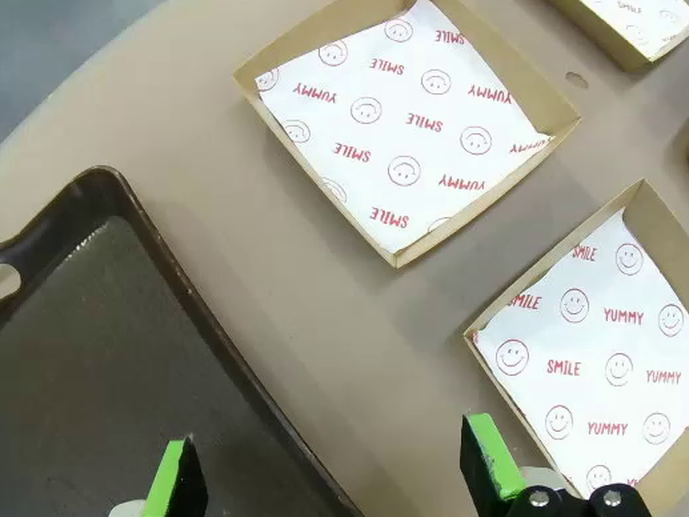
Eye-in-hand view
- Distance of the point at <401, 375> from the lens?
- Roughly 243 millimetres from the viewpoint.
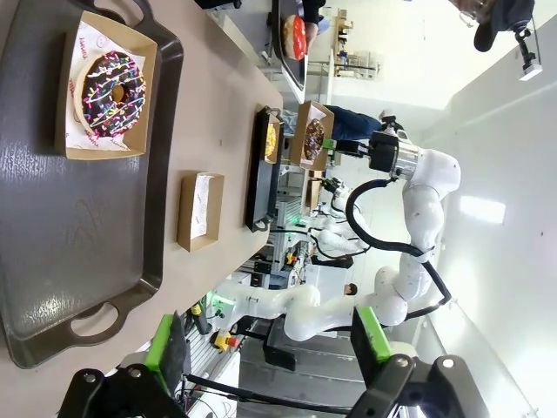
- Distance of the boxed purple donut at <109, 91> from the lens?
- Roughly 265 millimetres from the viewpoint.
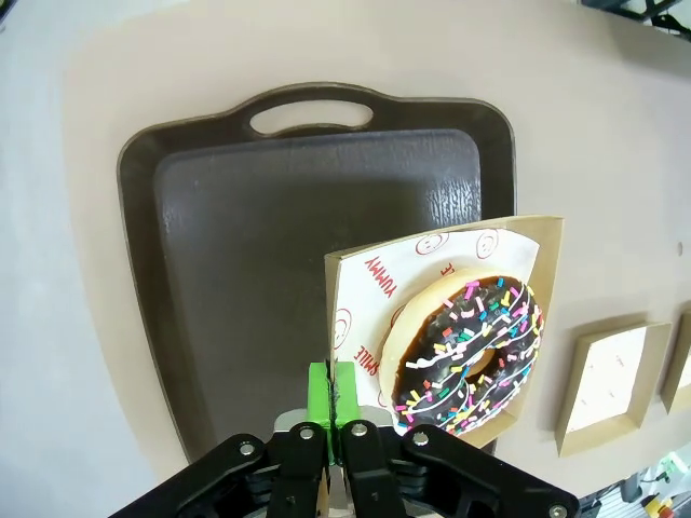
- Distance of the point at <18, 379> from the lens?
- Roughly 316 millimetres from the viewpoint.
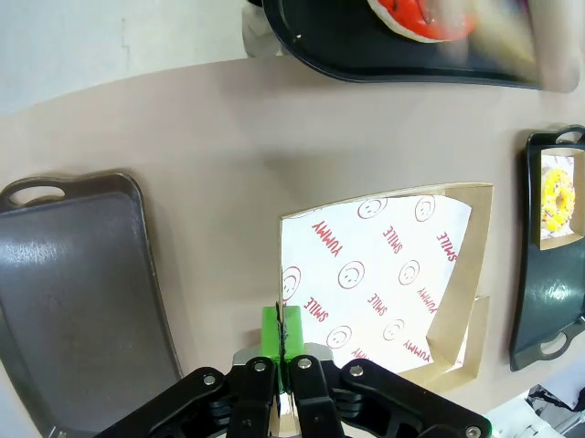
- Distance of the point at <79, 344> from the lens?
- Roughly 343 millimetres from the viewpoint.
